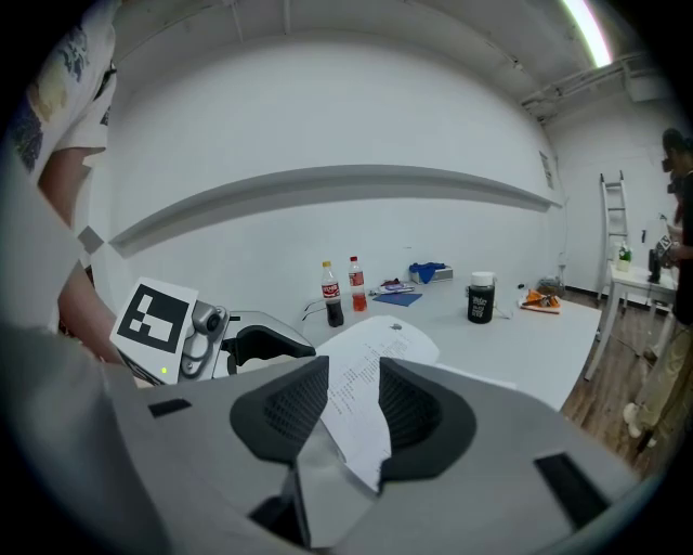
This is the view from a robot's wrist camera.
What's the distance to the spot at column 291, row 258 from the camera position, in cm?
The depth is 99.8 centimetres.
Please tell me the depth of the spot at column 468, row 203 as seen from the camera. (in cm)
The spot at column 468, row 203 sits about 117.2 centimetres away.
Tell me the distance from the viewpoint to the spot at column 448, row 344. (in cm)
Looks like 39.8 centimetres.
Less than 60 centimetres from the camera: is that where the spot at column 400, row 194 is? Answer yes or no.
No.
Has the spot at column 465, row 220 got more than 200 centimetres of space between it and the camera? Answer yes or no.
No.
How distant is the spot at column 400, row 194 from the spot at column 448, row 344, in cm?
Around 102.3 centimetres, point to point.
